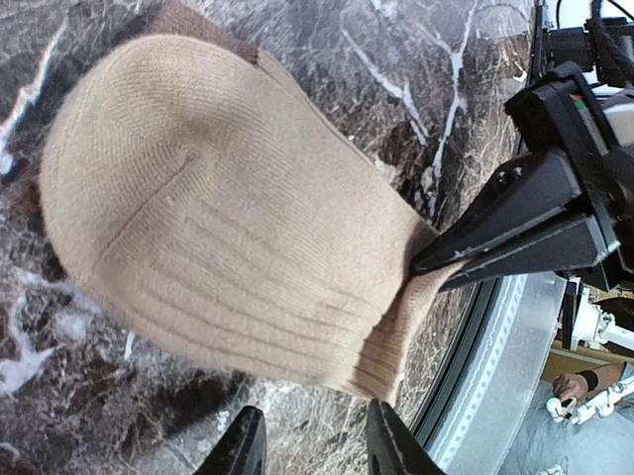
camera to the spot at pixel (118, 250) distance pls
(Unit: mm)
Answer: Approximately 70 mm
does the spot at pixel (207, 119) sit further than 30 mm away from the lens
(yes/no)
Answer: Yes
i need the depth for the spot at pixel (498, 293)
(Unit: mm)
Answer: Approximately 253 mm
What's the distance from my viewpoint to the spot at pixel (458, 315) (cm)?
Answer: Approximately 20.5 cm
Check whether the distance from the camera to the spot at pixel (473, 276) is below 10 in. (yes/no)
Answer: Yes
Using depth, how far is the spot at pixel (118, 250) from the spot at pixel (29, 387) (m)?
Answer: Approximately 0.046 m
